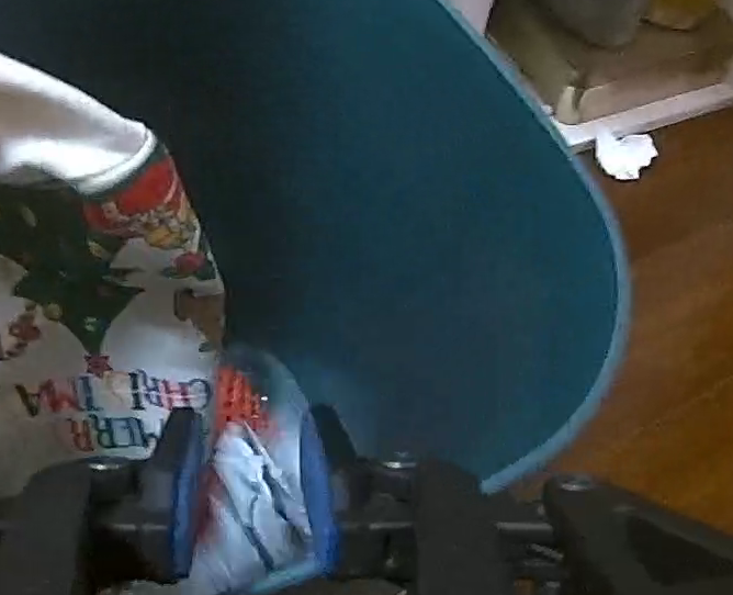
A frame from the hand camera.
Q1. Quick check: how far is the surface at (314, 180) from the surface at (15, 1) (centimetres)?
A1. roughly 14 centimetres

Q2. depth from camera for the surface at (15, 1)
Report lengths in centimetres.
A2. roughly 25 centimetres

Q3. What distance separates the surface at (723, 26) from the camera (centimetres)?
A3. roughly 83 centimetres

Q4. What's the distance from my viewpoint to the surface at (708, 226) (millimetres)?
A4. roughly 781 millimetres

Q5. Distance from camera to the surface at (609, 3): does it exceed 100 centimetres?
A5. no

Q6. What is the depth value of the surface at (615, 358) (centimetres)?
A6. roughly 16 centimetres

